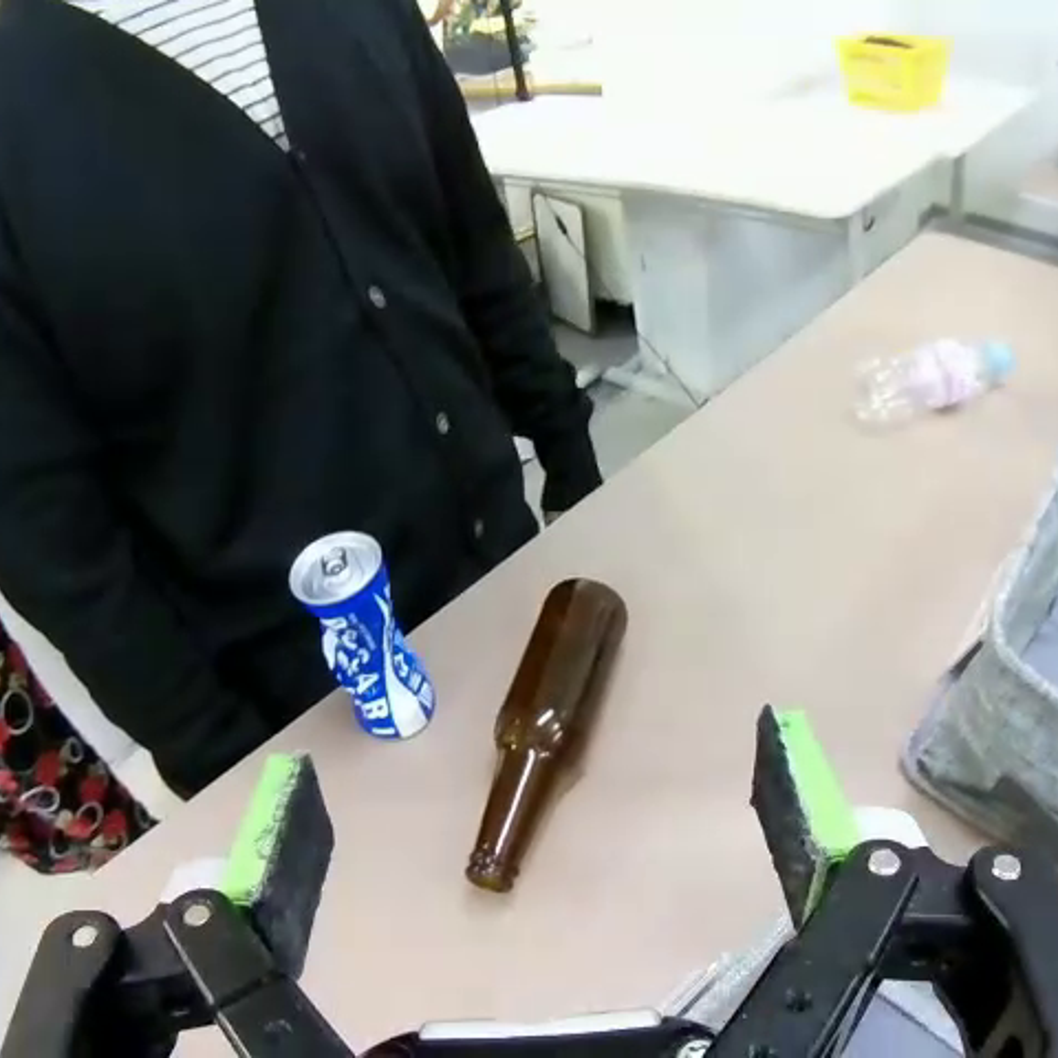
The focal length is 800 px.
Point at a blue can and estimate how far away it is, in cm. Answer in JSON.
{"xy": [336, 574], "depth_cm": 41.7}
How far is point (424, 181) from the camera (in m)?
0.47
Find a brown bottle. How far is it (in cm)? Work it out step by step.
Pixel: (556, 688)
Edges: (499, 718), (581, 752)
Size in pixels = sqrt((581 - 499)^2 + (752 - 718)^2) = 89 px
True size: about 4.9 cm
Distance from the camera = focal length * true size / size in pixels = 800 * 4.9 / 89 = 44.0 cm
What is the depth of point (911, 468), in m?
0.57
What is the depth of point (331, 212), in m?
0.43
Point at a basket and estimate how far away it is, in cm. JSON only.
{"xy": [895, 71], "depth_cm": 163.3}
